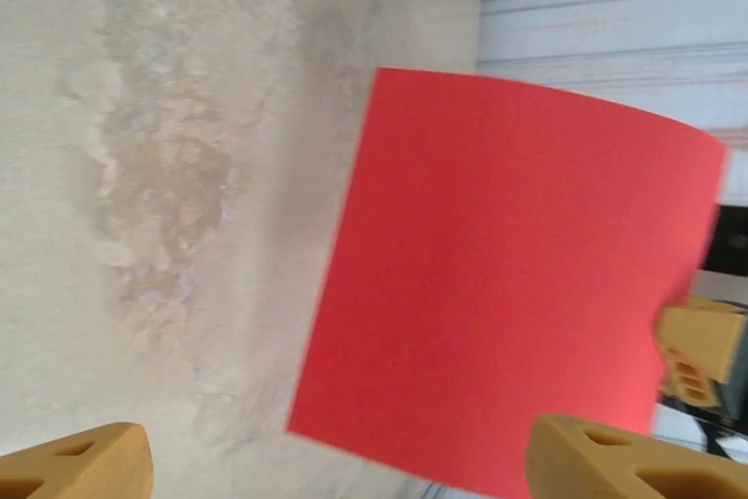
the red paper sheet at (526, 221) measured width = 15.4 cm
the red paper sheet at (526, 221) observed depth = 22.7 cm
